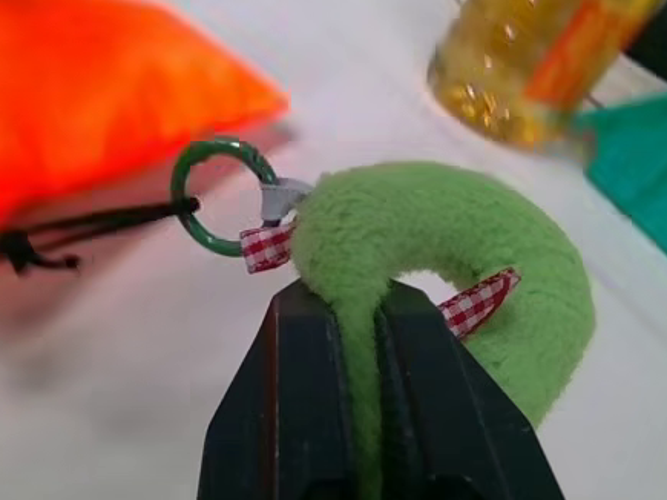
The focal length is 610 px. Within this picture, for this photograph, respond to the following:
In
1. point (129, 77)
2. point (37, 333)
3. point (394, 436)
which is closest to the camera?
point (394, 436)

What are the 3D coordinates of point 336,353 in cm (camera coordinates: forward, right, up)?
(7.2, 0.0, -1.2)

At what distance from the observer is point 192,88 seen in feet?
0.81

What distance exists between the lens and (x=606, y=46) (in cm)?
35.5

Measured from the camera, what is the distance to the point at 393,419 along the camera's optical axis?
0.222ft

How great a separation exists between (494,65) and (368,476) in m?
0.34

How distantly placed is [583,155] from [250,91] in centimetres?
25.4

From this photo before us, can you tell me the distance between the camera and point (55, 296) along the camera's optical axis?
7.08 inches

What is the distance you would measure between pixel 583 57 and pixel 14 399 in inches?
13.28

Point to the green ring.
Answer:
(442, 278)

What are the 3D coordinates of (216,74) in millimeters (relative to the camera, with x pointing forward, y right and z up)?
(261, -51, 76)

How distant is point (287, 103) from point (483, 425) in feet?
0.81

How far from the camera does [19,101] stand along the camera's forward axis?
0.640 ft

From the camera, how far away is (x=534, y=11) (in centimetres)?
35.0

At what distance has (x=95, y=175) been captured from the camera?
20.1cm

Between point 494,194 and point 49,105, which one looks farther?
point 49,105

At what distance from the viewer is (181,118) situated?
234 mm

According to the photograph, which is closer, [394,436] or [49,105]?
[394,436]
